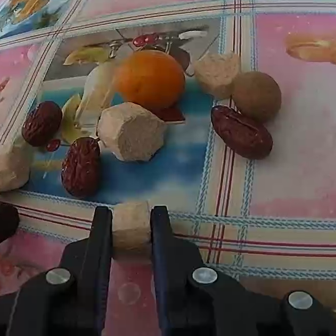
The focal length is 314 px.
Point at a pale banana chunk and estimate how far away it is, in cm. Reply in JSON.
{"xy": [131, 226], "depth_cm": 11.2}
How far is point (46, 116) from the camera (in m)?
0.18
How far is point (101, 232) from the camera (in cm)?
10.1
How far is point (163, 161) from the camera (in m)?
0.15
